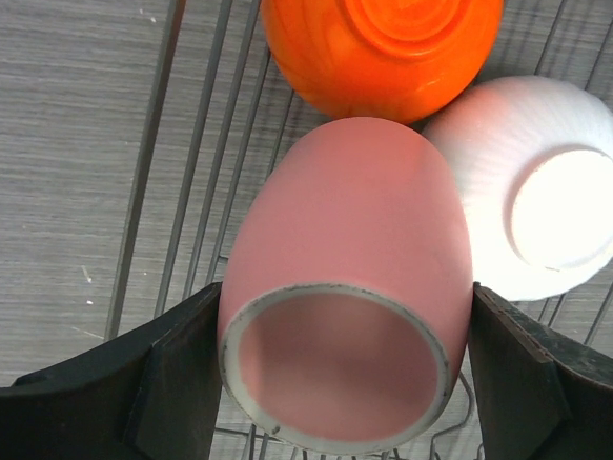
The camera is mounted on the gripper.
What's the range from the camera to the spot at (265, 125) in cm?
25.5

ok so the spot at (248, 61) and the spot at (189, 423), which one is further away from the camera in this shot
spot at (248, 61)

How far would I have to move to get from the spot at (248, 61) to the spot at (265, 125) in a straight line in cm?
3.4

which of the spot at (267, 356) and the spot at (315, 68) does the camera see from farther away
spot at (315, 68)

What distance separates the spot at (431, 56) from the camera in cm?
17.5

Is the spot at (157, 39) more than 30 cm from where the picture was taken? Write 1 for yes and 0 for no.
0

